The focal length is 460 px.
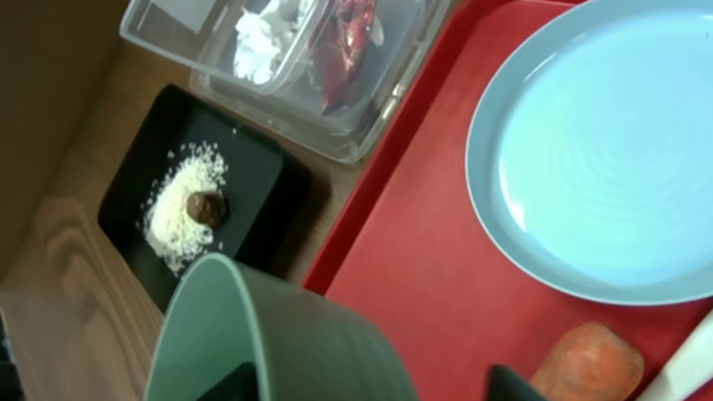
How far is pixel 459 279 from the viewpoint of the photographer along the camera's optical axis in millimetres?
296

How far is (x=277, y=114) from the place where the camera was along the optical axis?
44.7 centimetres

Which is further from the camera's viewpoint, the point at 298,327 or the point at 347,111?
the point at 347,111

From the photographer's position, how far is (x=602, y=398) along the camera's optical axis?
201 millimetres

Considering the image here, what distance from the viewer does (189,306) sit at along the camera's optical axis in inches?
5.72

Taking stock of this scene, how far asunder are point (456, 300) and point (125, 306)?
40.7 centimetres

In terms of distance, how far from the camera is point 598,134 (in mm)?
267

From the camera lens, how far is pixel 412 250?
0.324 meters

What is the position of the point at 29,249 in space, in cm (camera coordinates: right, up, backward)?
(-52.6, -7.9, -75.3)

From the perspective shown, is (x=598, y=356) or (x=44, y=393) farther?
(x=44, y=393)

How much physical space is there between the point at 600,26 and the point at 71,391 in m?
0.645

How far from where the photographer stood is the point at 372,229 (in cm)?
35.1

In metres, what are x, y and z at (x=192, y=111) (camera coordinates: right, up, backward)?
(-0.196, 0.106, -0.562)

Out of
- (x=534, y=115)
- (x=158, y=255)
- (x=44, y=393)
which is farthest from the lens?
(x=44, y=393)

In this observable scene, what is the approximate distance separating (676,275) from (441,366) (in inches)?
5.56

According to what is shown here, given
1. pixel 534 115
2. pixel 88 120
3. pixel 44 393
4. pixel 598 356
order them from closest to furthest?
pixel 598 356 → pixel 534 115 → pixel 44 393 → pixel 88 120

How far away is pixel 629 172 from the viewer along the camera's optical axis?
0.250 metres

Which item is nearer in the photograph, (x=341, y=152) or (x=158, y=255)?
(x=341, y=152)

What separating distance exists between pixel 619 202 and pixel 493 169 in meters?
0.078

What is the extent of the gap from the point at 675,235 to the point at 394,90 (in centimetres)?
22.4

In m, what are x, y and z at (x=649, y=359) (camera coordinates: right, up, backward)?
(0.146, -0.079, -0.220)

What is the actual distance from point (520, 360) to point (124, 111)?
65.5 cm

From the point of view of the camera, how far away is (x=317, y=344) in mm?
92
